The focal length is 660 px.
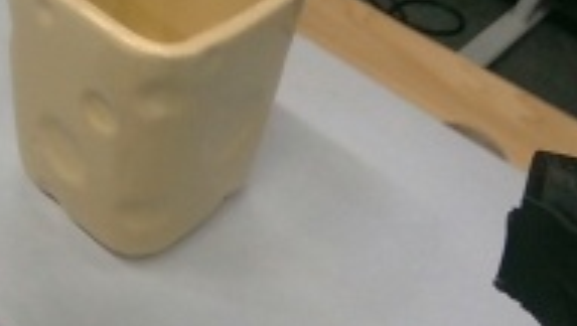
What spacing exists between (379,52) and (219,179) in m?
0.208

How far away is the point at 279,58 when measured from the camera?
241mm

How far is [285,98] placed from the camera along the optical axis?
1.168 feet

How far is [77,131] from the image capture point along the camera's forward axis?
0.714 ft

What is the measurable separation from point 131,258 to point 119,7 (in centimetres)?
10.6

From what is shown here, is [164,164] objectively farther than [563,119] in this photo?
No

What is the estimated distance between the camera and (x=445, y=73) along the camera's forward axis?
0.438 meters

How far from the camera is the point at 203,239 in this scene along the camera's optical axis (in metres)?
0.279

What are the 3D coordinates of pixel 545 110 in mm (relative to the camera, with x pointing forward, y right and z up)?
(438, 155, 33)

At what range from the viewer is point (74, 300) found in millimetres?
243

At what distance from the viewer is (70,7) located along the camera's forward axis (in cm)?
18.7

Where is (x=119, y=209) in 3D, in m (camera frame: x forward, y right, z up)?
(0.233, -0.062, -0.017)

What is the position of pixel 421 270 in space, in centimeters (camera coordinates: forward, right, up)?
(29.9, 5.5, -4.6)

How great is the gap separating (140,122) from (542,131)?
0.292 meters

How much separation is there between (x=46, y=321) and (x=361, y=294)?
5.00 inches

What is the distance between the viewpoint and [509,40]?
1604mm

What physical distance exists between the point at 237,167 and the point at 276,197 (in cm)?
3.9

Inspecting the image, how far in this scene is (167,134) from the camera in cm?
20.8

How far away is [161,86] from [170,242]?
0.288 ft
